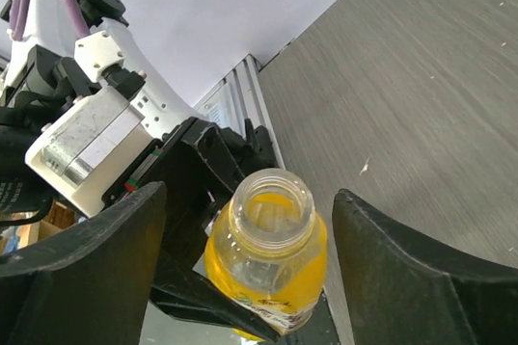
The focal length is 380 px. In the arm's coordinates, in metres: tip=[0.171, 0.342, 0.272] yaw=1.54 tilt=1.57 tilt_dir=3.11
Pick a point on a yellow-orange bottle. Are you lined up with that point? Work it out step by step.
Yellow-orange bottle: at (266, 249)
Where the gripper would land if lowered vertically: (287, 217)
Gap right in the image ~ -0.011 m
Gap up in the image ~ -0.012 m
Image right, in the arm's axes = (cos(yaw), sin(yaw)) = (cos(1.54), sin(1.54)) = (0.031, 1.000)
Image up, in the arm's axes = (-sin(yaw), cos(yaw)) = (-1.000, 0.031)
Move = gap right * image right + gap up * image up = -0.011 * (0.031, 1.000) + (-0.012) * (-1.000, 0.031) = (0.012, -0.011) m
New position = tip + move = (0.171, 0.342) + (0.012, -0.011) = (0.183, 0.331) m
Distance to move = sqrt(0.012**2 + (-0.011)**2) = 0.016 m
Lined up (within 0.02 m)? 0.016 < 0.02, so yes
